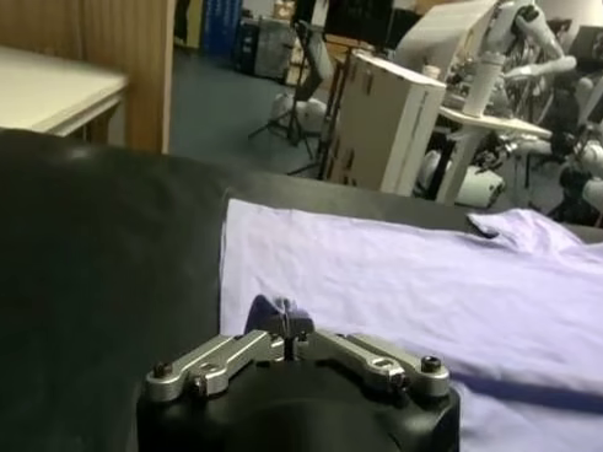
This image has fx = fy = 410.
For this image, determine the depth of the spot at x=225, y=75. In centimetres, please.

559.4 centimetres

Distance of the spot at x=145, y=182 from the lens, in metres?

0.471 metres

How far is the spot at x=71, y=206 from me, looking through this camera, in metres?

0.391 metres

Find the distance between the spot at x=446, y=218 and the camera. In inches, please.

22.5 inches

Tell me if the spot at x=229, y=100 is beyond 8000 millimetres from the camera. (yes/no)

no

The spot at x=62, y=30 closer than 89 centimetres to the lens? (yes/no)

no

